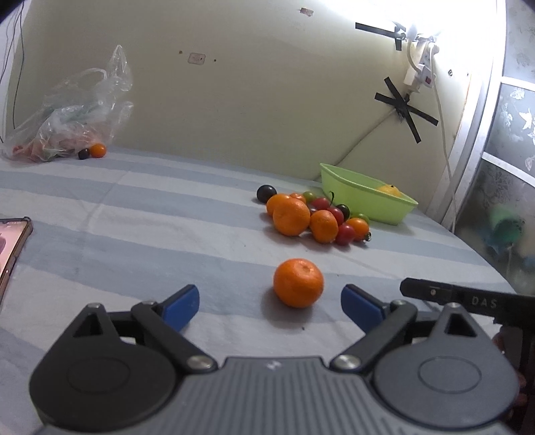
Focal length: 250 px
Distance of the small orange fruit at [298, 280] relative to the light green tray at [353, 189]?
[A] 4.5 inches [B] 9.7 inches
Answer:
B
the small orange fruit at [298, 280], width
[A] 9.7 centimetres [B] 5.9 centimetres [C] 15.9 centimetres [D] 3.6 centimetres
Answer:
D
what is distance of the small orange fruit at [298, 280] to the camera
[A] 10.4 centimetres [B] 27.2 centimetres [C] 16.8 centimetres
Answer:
C
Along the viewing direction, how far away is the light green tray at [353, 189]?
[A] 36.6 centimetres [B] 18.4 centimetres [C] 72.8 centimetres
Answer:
A
